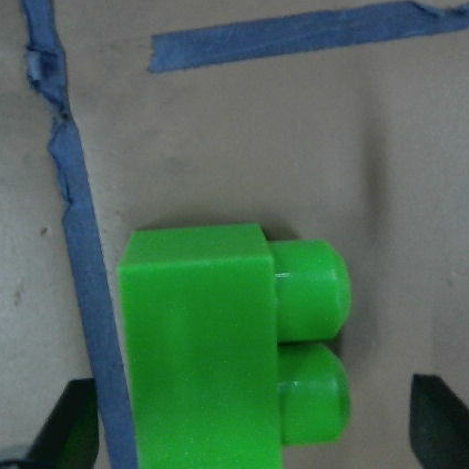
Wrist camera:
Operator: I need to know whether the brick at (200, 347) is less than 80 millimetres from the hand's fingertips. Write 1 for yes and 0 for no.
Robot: 1
